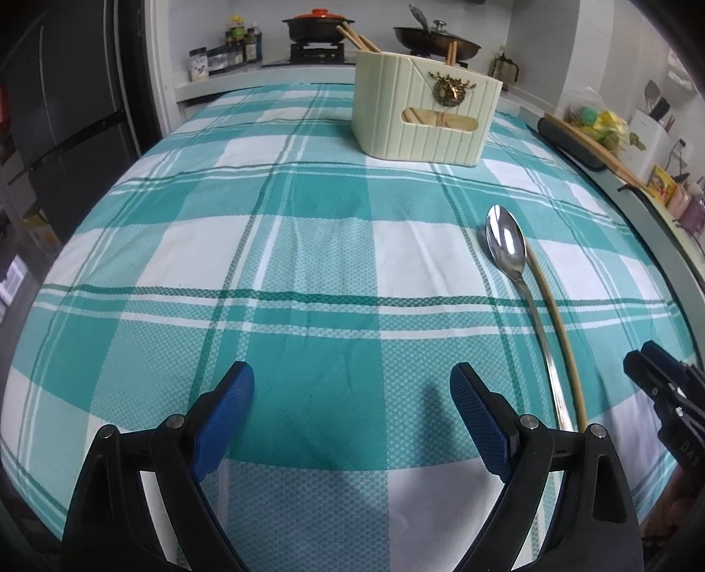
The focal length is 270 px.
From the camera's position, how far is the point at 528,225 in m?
0.23

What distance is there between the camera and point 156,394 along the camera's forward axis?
0.368 ft

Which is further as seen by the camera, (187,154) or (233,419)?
(187,154)

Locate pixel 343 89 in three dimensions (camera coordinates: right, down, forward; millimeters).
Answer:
(-17, -483, 521)

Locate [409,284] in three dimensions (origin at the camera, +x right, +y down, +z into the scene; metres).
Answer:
(0.037, -0.005, 0.170)

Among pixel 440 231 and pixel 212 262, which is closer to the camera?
pixel 212 262

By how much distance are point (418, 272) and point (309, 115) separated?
0.36 metres

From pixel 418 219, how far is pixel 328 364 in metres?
0.14

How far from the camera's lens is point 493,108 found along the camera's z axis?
0.752 feet

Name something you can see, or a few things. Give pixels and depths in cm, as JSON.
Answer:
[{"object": "teal checked tablecloth", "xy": [309, 264], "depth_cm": 17.5}, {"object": "cream utensil holder", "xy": [425, 112], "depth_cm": 23.4}, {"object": "steel spoon", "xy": [506, 244], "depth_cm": 18.3}]

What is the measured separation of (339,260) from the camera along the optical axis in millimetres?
179

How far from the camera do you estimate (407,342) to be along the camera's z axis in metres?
0.14

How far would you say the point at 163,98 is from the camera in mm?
464

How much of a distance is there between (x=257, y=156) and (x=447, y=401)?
0.30 m

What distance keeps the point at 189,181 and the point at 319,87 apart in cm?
49.4

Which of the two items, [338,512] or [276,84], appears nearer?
[338,512]

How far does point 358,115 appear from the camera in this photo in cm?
28.7

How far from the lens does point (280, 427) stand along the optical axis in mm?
112
